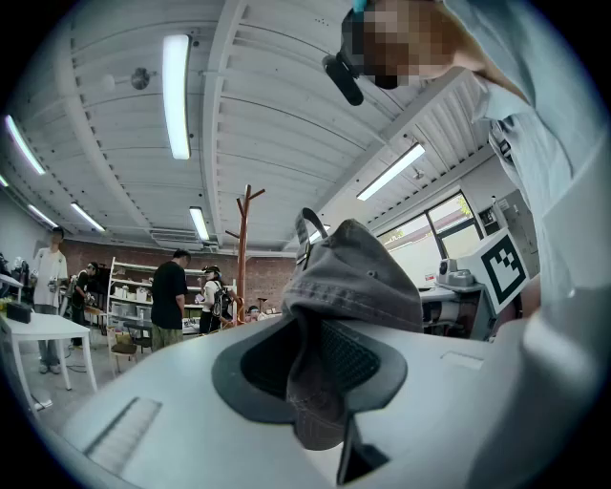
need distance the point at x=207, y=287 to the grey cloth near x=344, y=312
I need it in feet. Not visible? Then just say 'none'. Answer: 6.4 feet
